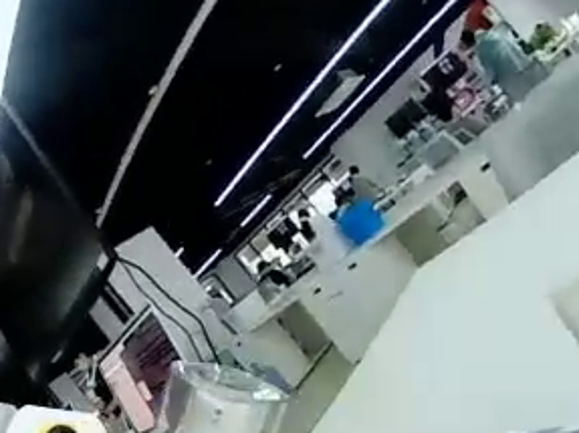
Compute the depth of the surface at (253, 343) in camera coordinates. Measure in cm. It's roughly 365 centimetres from the lens.
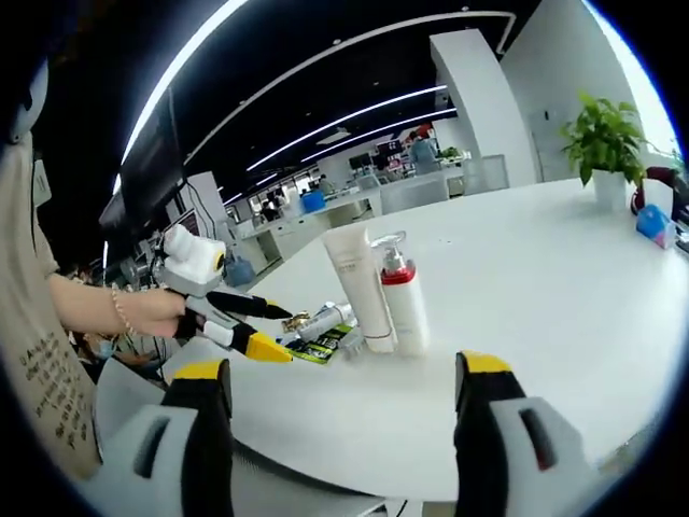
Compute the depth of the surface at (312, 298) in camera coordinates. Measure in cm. It's roughly 56 centimetres from the lens.
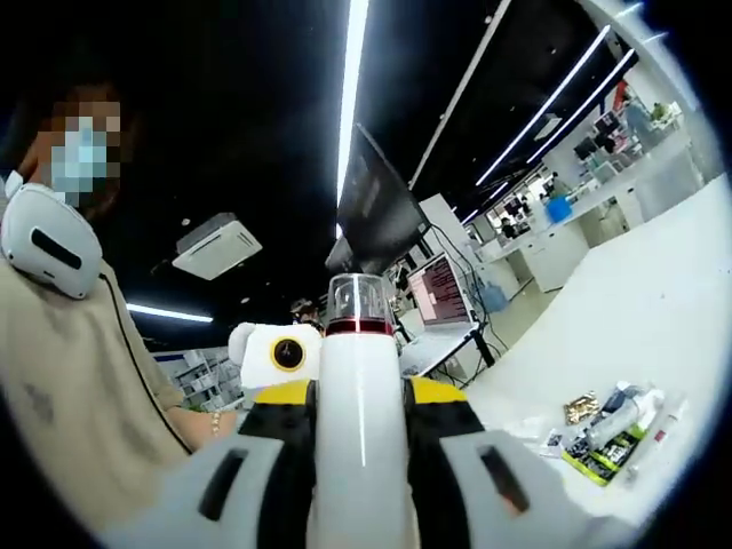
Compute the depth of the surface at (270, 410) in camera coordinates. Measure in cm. It's roughly 7 centimetres from the lens.
